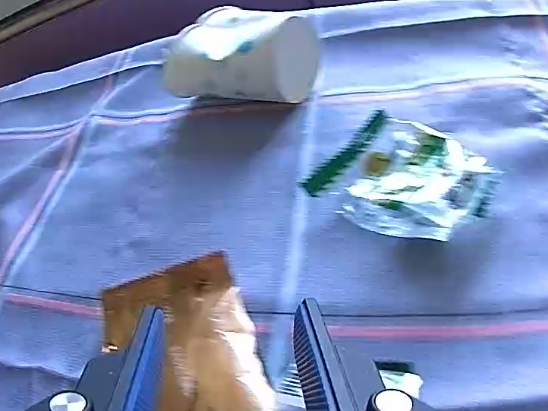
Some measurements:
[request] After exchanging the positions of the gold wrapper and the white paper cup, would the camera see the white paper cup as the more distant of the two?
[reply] no
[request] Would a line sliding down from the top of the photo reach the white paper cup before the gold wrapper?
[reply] yes
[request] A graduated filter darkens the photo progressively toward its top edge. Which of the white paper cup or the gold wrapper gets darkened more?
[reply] the white paper cup
